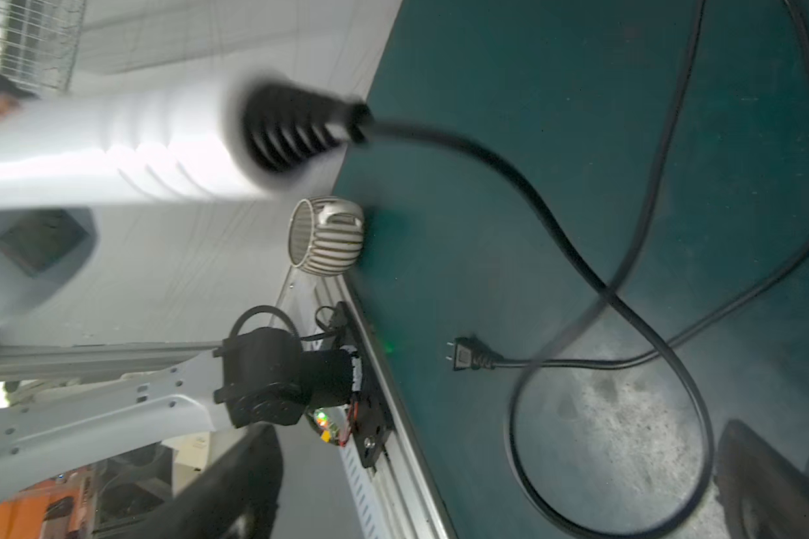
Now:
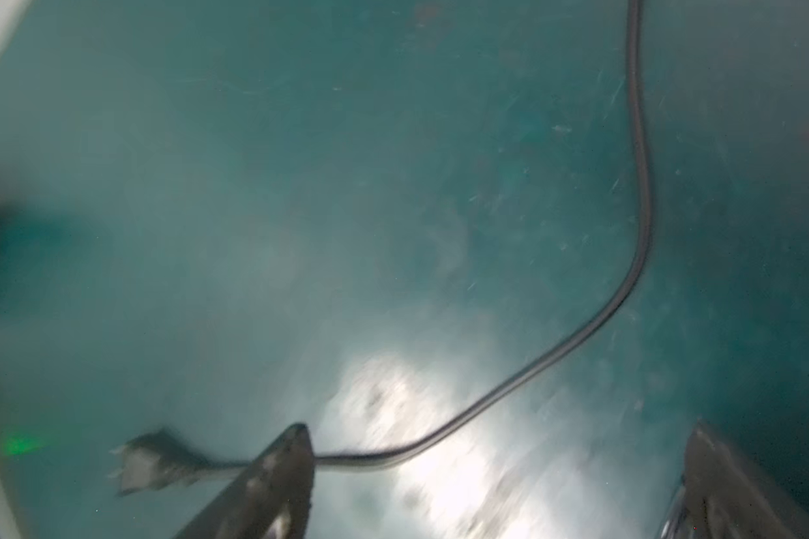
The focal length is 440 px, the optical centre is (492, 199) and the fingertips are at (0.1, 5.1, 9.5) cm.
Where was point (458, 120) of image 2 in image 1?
[659, 106]
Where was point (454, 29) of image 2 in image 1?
[650, 38]
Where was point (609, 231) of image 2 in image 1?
[796, 176]
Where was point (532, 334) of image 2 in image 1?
[735, 263]
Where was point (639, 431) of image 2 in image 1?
out of view
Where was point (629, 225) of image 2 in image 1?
out of view
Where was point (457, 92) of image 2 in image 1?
[657, 85]
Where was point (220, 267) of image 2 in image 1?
[500, 232]
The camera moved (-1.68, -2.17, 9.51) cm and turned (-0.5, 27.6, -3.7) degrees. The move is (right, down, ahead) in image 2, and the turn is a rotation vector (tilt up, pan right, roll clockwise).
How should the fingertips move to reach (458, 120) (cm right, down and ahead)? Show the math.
Same point in image 1: (659, 106)
Lens distortion: small, but non-square pixels can throw off triangulation
Depth ≈ 24.3 cm
Right of the camera ≈ -1.9 cm
Down from the camera ≈ -4.1 cm
From the fingertips = (right, down, depth) - fingertips = (-1.9, -4.1, 24.3) - (0.1, 5.1, 9.5) = (-2.0, -9.2, 14.8) cm
Between the fingers? no
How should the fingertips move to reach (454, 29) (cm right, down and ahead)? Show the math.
Same point in image 1: (650, 38)
Lens distortion: small, but non-square pixels can throw off triangulation
Depth ≈ 25.6 cm
Right of the camera ≈ -2.2 cm
Down from the camera ≈ -9.2 cm
From the fingertips = (right, down, depth) - fingertips = (-2.2, -9.2, 25.6) - (0.1, 5.1, 9.5) = (-2.3, -14.3, 16.1) cm
Between the fingers? no
